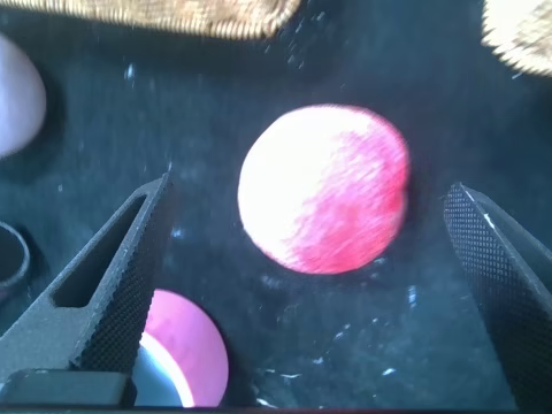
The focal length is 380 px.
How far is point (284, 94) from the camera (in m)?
0.187
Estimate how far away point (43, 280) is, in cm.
22.5
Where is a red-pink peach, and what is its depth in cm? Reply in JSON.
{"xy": [324, 190], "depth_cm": 12.1}
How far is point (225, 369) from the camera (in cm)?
20.1
